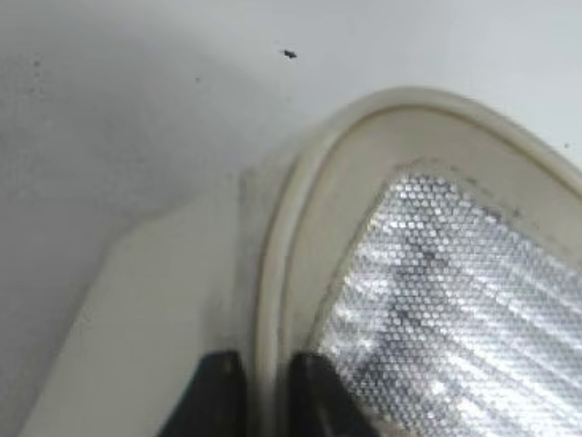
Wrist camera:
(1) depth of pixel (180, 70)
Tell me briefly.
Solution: Around 25.3 cm.
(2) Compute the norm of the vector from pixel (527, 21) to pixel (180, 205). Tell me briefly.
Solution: Around 15.6 cm.
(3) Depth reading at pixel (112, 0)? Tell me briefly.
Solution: 24.6 cm or so.
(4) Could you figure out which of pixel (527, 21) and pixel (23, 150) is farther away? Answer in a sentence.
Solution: Pixel (527, 21) is the more distant one.
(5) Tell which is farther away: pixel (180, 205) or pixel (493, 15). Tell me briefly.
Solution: Pixel (493, 15).
